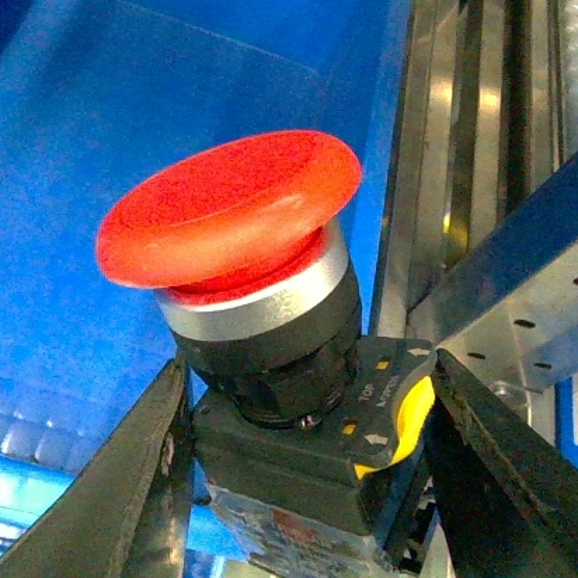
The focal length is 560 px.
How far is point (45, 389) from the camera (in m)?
0.37
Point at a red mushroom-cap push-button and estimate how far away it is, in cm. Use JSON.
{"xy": [226, 205], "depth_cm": 6.8}
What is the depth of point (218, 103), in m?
0.52
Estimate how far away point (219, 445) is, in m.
0.09
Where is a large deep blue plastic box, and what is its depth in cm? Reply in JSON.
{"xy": [24, 185], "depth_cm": 43.2}
